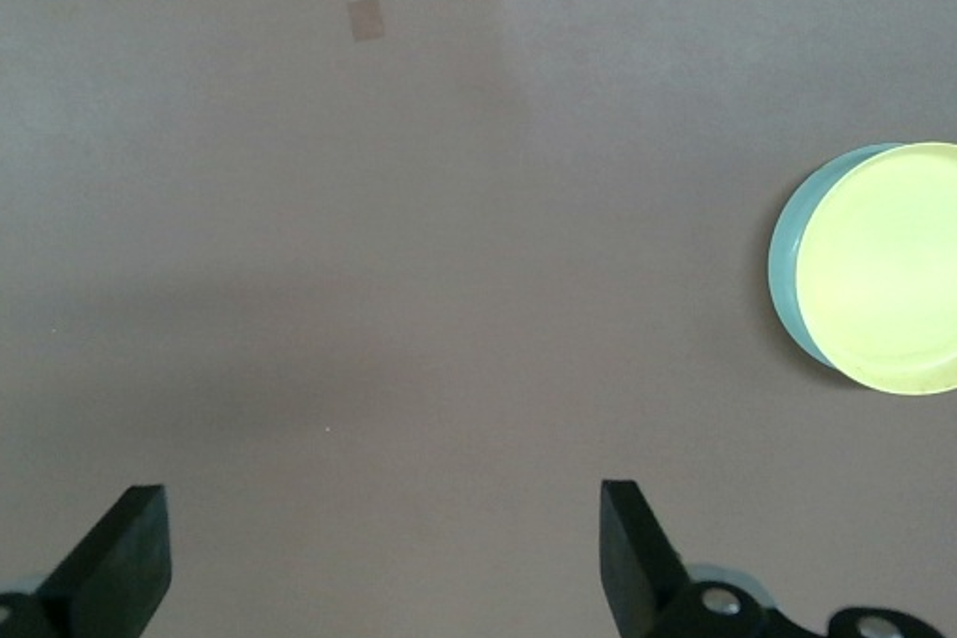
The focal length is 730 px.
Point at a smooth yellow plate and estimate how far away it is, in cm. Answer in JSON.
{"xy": [914, 249], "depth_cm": 54.5}
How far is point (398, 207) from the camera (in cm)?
55.6
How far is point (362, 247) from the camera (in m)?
0.560
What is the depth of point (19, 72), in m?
0.549
